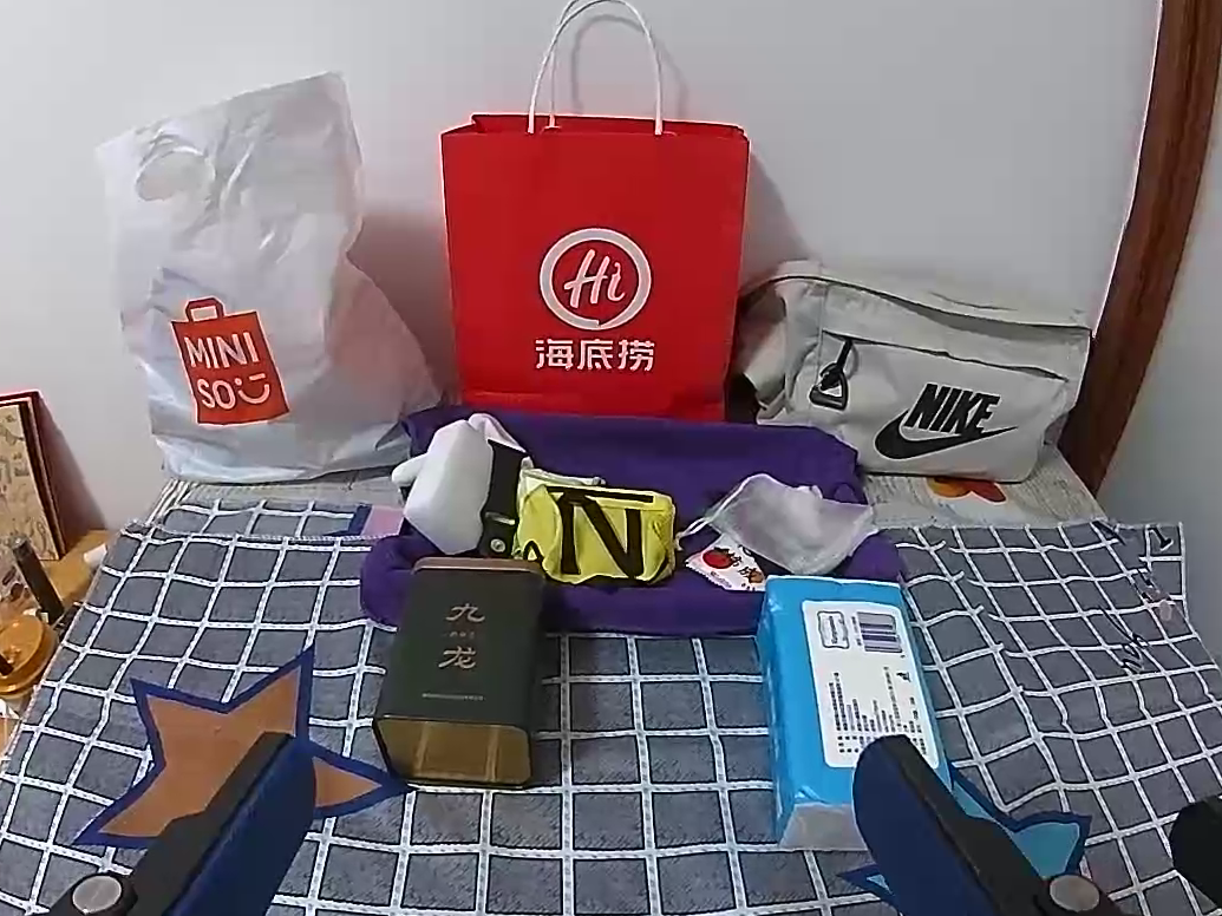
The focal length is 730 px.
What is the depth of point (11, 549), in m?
0.615
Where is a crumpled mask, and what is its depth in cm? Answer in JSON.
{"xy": [786, 516], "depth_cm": 54.1}
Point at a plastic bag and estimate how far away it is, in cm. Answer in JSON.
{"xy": [243, 292], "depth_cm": 44.4}
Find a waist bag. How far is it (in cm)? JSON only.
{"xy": [928, 374], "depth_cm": 56.6}
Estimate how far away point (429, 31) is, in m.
0.500
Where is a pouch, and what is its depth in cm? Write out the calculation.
Pixel: (598, 534)
Edges: (515, 516), (676, 553)
Span in the image = √((676 − 515)² + (553 − 516)²) = 165 px
Actual span ≈ 11.3 cm
Distance from the camera = focal length × actual span / span in the image = 730 × 11.3 / 165 = 50.0 cm
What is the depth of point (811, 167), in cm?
58.7
